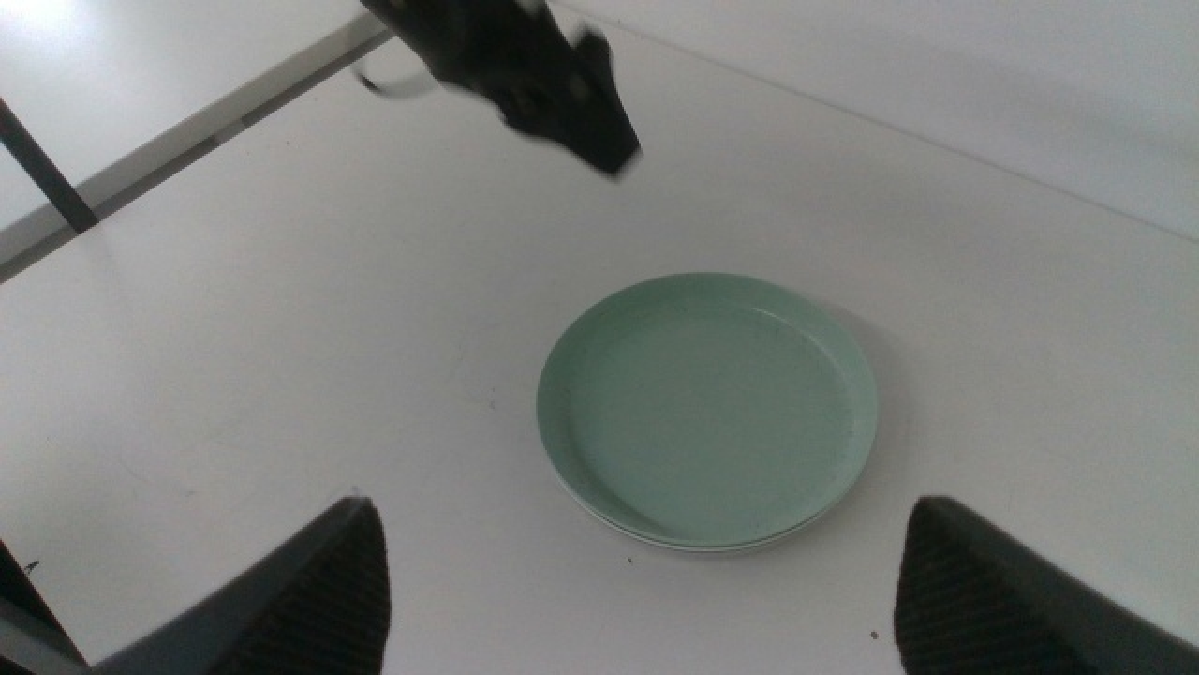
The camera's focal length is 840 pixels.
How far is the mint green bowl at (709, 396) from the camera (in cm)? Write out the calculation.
Real size ~ 18.7 cm
Edges: (538, 412), (875, 412)
Apparent size = 875 - 538 = 337 px
Depth = focal length * real size / apparent size = 840 * 18.7 / 337 = 46.6 cm
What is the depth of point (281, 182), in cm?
68.3
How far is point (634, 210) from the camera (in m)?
0.620
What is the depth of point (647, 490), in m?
0.455
